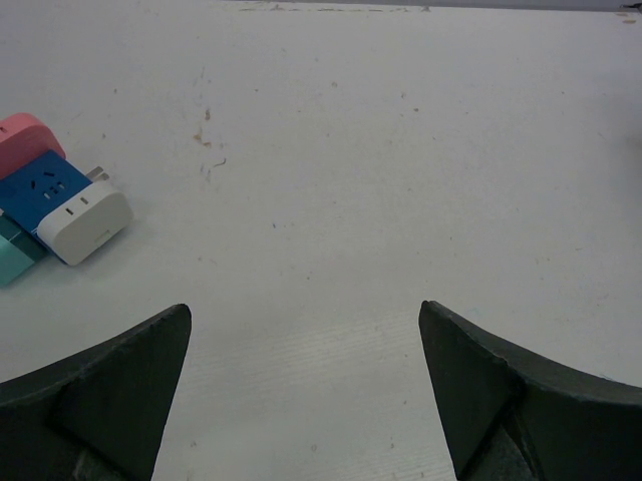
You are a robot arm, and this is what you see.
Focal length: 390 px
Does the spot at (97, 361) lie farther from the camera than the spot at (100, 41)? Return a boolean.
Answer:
False
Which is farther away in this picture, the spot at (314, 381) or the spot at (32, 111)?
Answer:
The spot at (32, 111).
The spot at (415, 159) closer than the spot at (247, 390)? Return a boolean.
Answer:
False
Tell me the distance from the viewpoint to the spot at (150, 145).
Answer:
Approximately 16 inches.
